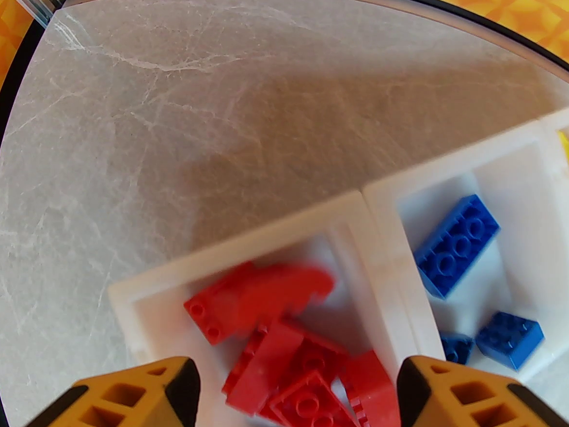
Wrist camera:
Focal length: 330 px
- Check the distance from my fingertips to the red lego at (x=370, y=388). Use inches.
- 3.5 in
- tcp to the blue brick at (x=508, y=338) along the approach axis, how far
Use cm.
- 4.0 cm
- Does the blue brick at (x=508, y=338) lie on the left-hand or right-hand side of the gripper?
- right
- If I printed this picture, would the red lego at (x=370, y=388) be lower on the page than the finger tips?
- yes
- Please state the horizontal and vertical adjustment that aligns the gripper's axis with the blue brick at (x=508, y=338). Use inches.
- right 6.0 in, then down 2.8 in
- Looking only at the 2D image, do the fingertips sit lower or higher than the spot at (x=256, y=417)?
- higher
